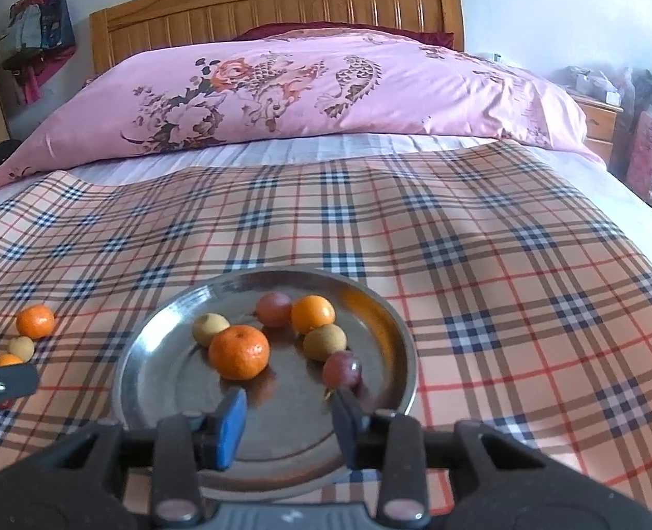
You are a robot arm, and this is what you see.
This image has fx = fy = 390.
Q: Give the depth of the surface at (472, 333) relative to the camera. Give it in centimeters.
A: The surface at (472, 333) sits about 29.5 centimeters away.
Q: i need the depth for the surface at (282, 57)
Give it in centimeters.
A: Close to 84.6 centimeters.
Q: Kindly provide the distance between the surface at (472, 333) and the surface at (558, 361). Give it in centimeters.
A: Just about 7.6 centimeters.
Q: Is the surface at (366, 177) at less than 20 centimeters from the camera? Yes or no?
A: no
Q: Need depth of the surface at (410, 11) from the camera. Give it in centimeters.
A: Around 166.3 centimeters.
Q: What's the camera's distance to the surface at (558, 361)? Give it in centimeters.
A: About 25.4 centimeters.
